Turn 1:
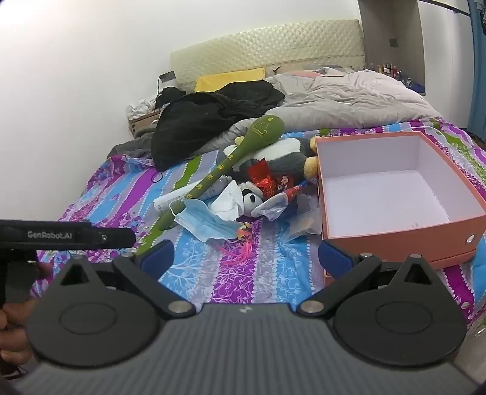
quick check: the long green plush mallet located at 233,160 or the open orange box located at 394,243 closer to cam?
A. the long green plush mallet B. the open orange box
B
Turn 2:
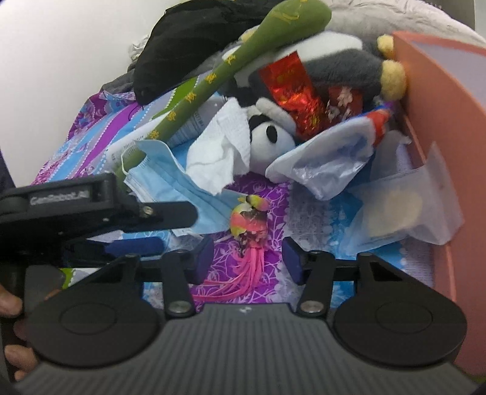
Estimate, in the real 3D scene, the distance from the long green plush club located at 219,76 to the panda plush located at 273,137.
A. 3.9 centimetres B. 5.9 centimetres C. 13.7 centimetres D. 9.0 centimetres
C
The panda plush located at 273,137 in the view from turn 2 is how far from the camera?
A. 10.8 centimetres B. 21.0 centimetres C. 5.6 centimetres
B
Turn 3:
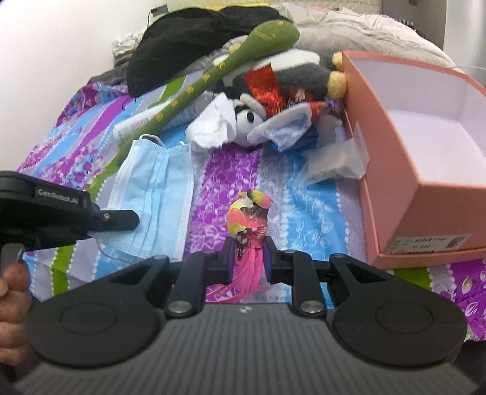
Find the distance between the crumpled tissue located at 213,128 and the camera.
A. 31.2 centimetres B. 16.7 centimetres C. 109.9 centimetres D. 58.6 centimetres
A
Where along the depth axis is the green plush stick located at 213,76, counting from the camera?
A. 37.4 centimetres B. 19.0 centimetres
A
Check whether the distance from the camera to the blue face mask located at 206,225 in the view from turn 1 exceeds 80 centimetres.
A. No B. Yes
A
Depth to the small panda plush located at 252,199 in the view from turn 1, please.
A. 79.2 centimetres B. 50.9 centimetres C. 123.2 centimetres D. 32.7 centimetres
B
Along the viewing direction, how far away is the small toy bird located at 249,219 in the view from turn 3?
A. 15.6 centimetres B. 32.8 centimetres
A
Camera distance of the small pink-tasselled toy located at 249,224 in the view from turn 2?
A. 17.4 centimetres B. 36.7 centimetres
A
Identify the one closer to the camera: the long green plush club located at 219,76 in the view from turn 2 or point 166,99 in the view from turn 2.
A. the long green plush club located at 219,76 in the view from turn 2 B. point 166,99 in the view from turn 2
A
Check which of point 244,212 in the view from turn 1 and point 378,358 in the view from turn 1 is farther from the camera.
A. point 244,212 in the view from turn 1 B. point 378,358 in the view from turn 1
A
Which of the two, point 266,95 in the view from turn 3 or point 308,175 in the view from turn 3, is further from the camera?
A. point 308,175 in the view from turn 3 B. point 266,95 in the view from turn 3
B
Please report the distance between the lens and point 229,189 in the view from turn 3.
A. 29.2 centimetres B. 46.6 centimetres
A
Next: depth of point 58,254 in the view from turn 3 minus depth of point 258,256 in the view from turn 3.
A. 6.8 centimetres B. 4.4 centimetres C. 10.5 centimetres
C
